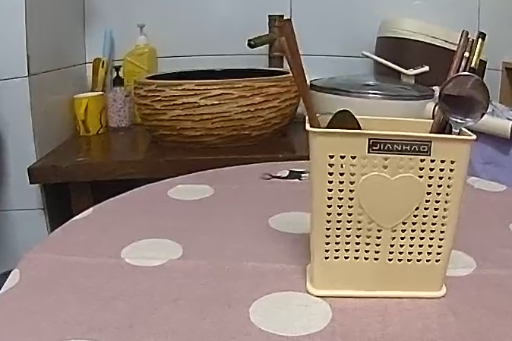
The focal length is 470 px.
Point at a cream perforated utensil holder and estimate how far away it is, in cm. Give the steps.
Pixel: (387, 184)
Edge pixels: (312, 207), (459, 208)
Span in pixels = sqrt((459 - 312)**2 + (208 - 207)**2) = 147 px
Actual span ~ 13.0 cm
Distance from the camera = focal length * actual span / span in pixels = 470 * 13.0 / 147 = 41.6 cm
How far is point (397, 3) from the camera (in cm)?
124.3
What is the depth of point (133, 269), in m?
0.47
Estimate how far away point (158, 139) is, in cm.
98.5
